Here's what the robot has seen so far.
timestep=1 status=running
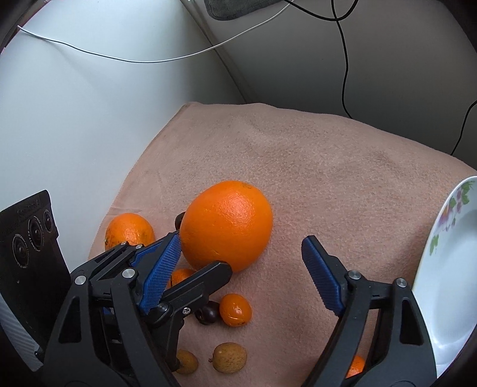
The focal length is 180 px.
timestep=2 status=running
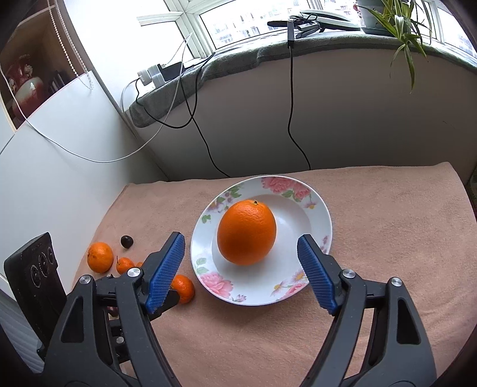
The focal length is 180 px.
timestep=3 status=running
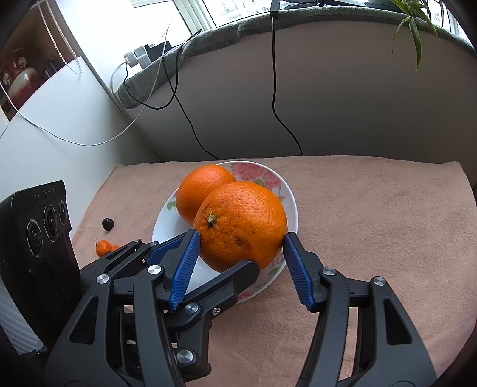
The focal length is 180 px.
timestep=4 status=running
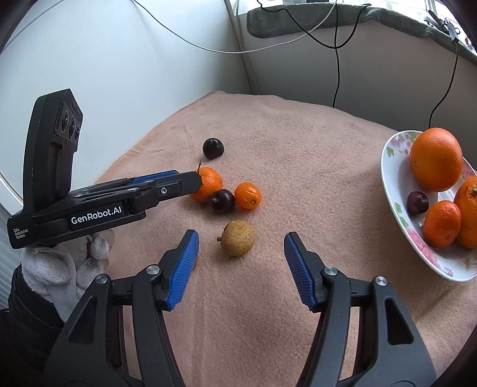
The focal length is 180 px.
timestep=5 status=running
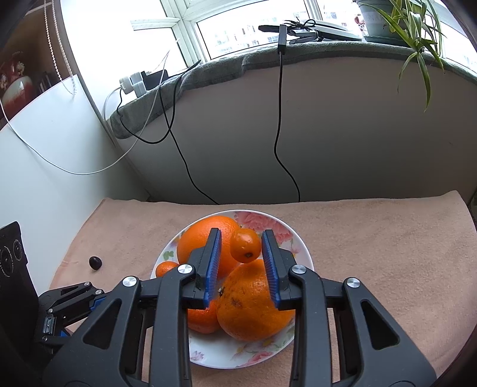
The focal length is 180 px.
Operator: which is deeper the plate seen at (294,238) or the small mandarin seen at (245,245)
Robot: the plate
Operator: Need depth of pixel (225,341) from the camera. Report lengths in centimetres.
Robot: 12 cm
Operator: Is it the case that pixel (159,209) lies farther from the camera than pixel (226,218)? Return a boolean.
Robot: true
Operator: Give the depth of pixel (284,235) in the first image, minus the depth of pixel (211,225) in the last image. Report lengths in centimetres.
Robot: -3 cm
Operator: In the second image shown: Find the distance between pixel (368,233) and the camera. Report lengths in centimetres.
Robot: 18 cm
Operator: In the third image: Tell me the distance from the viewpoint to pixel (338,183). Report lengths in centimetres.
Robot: 20 cm
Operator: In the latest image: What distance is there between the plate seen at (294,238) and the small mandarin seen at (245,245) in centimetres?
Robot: 8 cm
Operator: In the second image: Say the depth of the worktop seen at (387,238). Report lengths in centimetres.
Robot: 17 cm
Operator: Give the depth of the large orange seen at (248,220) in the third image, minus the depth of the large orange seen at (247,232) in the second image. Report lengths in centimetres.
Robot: -7 cm
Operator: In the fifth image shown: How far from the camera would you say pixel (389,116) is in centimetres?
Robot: 23 cm
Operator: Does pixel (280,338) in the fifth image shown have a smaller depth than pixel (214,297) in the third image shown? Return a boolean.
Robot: false
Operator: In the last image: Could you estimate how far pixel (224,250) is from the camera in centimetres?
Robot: 16 cm
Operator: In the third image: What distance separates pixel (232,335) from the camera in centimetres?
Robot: 14 cm
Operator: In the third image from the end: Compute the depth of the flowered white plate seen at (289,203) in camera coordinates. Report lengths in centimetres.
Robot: 18 cm
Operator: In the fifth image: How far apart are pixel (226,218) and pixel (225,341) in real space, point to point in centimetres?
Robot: 13 cm
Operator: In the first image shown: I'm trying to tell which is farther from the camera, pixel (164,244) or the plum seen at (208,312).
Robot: the plum seen at (208,312)
